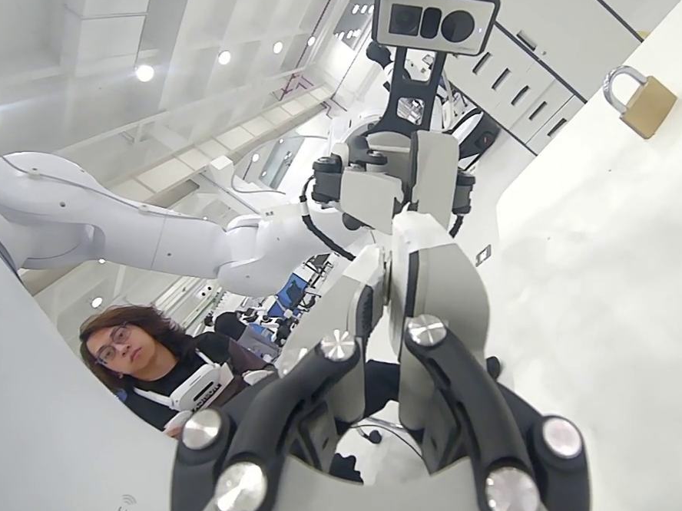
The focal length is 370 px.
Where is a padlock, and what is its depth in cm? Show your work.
Pixel: (651, 101)
Edge pixels: (620, 116), (653, 77)
Apparent size = sqrt((653 - 620)^2 + (116 - 77)^2) = 51 px
Actual size ≈ 4.2 cm
Depth = focal length * actual size / apparent size = 370 * 4.2 / 51 = 30.5 cm
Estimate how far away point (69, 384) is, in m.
0.33
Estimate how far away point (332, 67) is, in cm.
567.3
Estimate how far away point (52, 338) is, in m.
0.35
